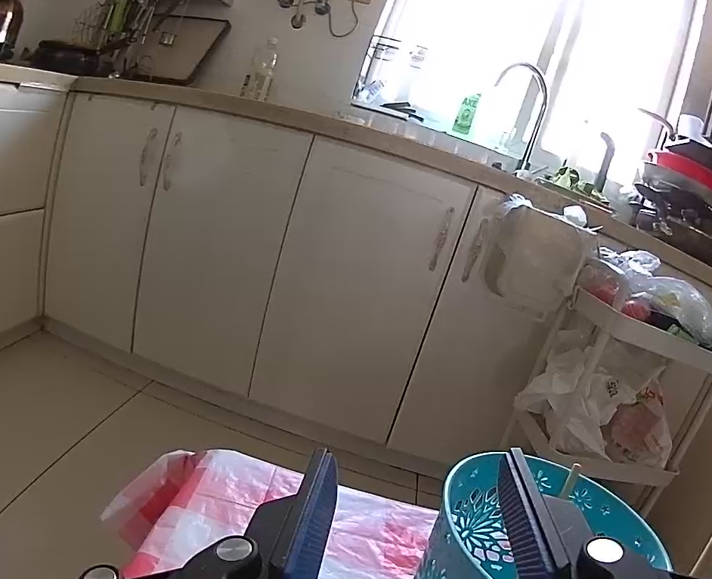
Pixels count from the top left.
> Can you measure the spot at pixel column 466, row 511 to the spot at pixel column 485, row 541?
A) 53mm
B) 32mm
B) 32mm
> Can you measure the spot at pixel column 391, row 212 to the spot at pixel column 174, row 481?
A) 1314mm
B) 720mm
B) 720mm
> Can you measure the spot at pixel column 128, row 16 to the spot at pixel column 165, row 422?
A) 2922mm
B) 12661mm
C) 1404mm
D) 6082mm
C) 1404mm
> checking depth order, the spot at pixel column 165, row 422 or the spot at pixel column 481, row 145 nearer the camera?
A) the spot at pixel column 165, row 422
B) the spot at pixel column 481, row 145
A) the spot at pixel column 165, row 422
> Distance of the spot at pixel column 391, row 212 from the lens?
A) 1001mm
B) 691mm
A) 1001mm
